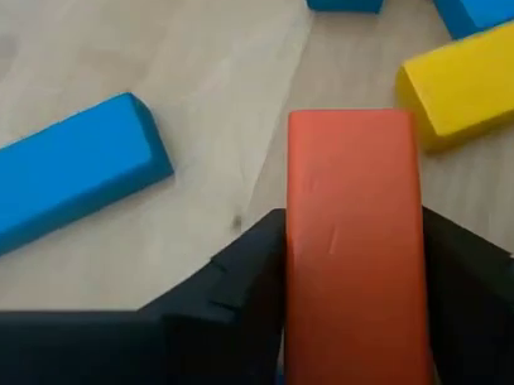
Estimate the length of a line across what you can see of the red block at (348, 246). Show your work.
Physical size: about 2.8 cm
Edges: (286, 246), (423, 246)
Size in pixels = 423 - 286 = 137 px
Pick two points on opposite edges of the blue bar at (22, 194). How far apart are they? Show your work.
Physical size: about 2.6 cm
Edges: (2, 148), (41, 235)
Size in pixels = sqrt((41 - 2)^2 + (235 - 148)^2) = 95 px
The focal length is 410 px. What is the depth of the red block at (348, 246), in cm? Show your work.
Depth = focal length * physical size / size in pixels = 410 * 2.8 / 137 = 8.4 cm
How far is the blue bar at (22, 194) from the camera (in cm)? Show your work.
Depth = focal length * physical size / size in pixels = 410 * 2.6 / 95 = 11.2 cm
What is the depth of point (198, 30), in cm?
13.6
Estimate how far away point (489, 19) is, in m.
0.117
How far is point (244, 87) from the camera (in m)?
0.129
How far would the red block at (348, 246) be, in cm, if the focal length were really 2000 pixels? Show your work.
Depth = focal length * physical size / size in pixels = 2000 * 2.8 / 137 = 40.9 cm
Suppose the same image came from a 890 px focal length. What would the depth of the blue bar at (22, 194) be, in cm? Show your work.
Depth = focal length * physical size / size in pixels = 890 * 2.6 / 95 = 24.4 cm
